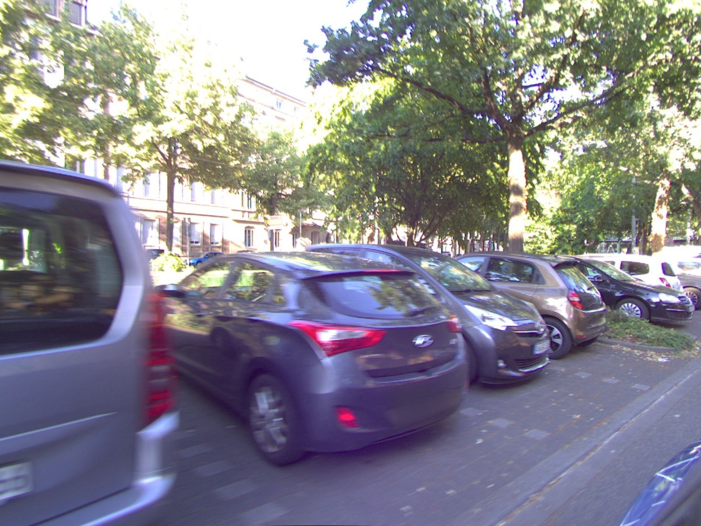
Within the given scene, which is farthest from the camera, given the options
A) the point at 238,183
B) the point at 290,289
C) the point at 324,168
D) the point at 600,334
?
the point at 238,183

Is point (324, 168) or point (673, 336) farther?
point (324, 168)

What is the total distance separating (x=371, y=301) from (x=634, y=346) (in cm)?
615

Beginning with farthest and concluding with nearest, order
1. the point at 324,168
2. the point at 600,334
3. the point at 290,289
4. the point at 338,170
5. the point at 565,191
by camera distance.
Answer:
the point at 565,191
the point at 324,168
the point at 338,170
the point at 600,334
the point at 290,289

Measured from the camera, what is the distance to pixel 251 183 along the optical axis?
31.9m

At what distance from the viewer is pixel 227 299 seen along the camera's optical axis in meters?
3.78

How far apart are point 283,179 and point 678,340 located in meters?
27.2

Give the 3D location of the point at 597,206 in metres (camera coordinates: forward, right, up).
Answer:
(34.11, 18.48, 4.10)

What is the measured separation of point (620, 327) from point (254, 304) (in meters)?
7.87

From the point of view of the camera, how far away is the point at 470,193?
17893mm

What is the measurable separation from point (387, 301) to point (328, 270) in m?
0.91

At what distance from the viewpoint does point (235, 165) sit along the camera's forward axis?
82.1 feet

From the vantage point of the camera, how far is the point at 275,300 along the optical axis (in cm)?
332

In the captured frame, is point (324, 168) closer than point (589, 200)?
Yes

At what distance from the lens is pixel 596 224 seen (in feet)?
118

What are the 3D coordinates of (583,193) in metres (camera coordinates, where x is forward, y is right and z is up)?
(38.89, 19.97, 5.76)

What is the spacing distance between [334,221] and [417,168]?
4563mm

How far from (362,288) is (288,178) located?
29.4 metres

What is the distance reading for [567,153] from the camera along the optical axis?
2072cm

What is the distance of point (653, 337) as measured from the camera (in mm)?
7876

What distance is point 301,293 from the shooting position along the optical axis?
320 cm

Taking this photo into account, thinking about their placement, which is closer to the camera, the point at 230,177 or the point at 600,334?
the point at 600,334

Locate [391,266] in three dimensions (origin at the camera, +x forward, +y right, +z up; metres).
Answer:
(3.42, 0.31, -0.02)
